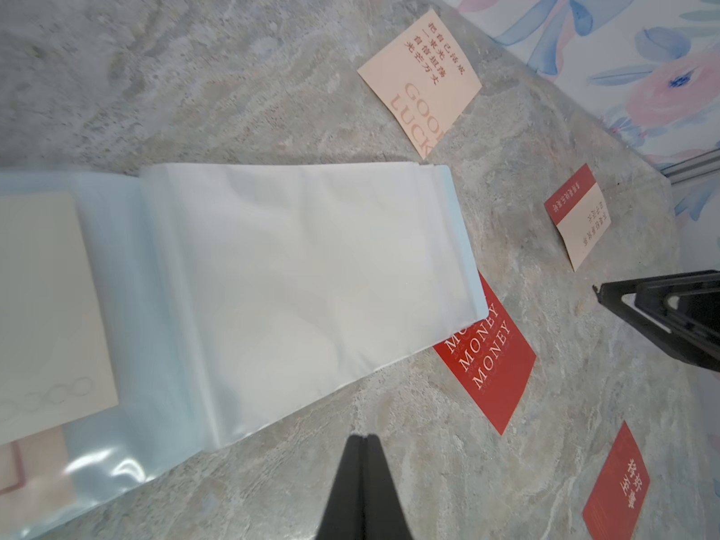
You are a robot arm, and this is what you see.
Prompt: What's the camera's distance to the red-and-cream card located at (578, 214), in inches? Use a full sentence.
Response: The distance between the lens and the red-and-cream card located at (578, 214) is 15.9 inches.

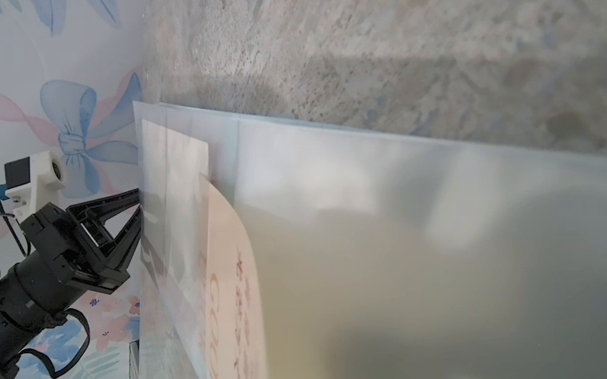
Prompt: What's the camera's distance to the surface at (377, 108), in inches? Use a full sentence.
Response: The distance between the lens and the surface at (377, 108) is 4.2 inches.

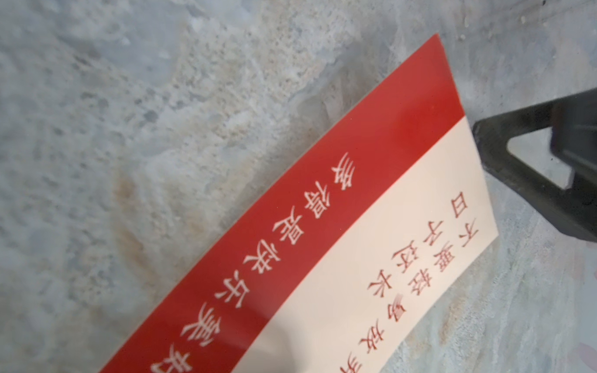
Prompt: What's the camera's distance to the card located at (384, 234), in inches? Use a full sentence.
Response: The distance between the lens and the card located at (384, 234) is 4.5 inches.

